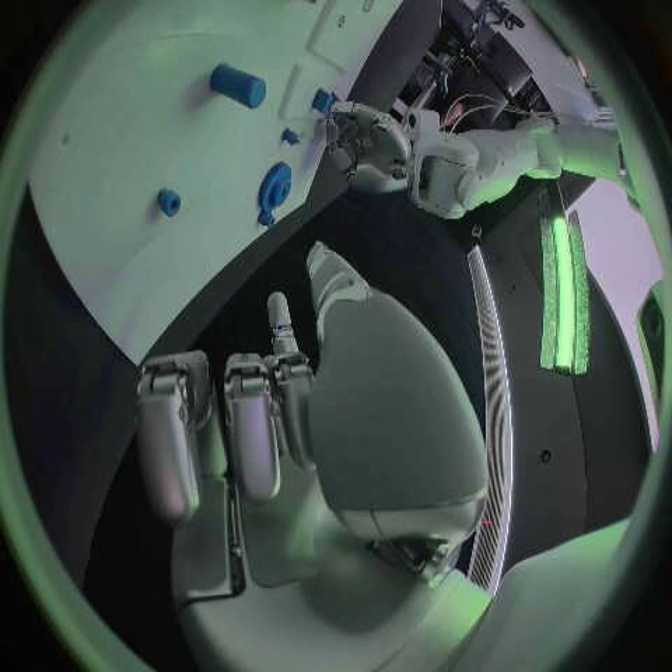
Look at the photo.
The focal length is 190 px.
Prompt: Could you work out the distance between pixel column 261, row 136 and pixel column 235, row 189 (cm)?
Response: 5.3

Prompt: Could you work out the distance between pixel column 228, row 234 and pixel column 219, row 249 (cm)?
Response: 2.0

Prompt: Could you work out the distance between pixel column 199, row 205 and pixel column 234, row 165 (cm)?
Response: 4.6

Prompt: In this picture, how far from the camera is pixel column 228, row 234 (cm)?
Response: 20.5

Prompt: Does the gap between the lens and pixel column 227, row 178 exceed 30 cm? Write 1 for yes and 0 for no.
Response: 0

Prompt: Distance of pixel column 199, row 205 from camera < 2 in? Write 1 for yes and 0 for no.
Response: 0

